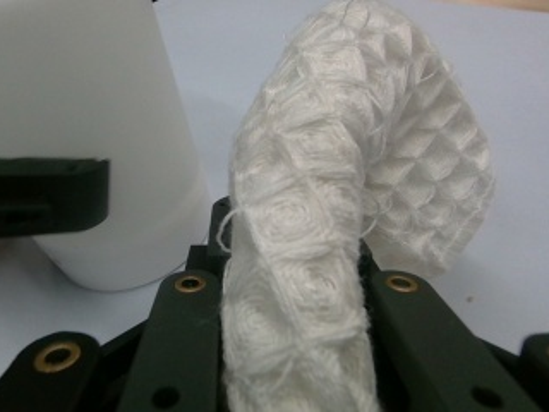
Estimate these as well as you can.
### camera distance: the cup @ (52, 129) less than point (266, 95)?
no

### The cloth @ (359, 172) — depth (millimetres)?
approx. 74 millimetres

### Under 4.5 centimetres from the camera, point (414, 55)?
no

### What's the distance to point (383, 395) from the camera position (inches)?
approx. 2.7 inches

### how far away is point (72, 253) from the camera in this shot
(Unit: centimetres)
approx. 14.4 centimetres

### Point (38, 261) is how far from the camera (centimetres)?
approx. 18.2 centimetres

